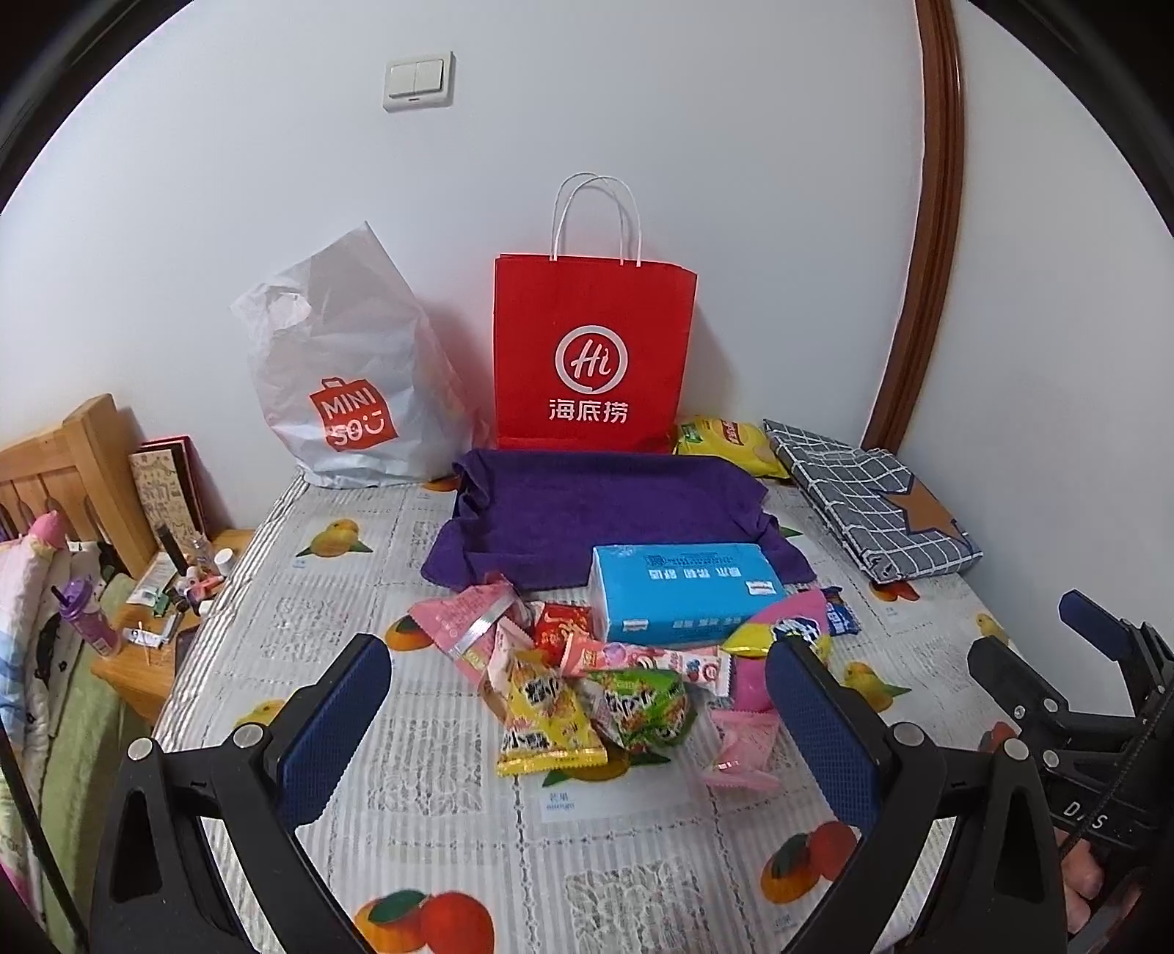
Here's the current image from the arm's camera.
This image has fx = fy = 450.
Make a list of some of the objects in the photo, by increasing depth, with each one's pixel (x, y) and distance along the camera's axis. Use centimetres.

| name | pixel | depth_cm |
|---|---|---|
| pink snack package | [741, 761] | 23.9 |
| yellow snack bag | [547, 728] | 24.5 |
| green snack bag | [641, 709] | 25.9 |
| pink snack package | [750, 693] | 29.0 |
| yellow snack bag | [751, 640] | 29.9 |
| pink snack package | [709, 668] | 30.1 |
| pink snack package | [510, 638] | 31.2 |
| pink snack package | [464, 625] | 31.3 |
| pink snack package | [811, 605] | 31.7 |
| blue box | [660, 595] | 32.9 |
| red snack package | [556, 623] | 33.6 |
| white plastic bag | [349, 370] | 41.7 |
| purple towel | [536, 519] | 49.3 |
| folded checkered cloth | [894, 528] | 49.8 |
| red paper bag | [590, 354] | 49.9 |
| yellow snack bag | [745, 445] | 62.0 |

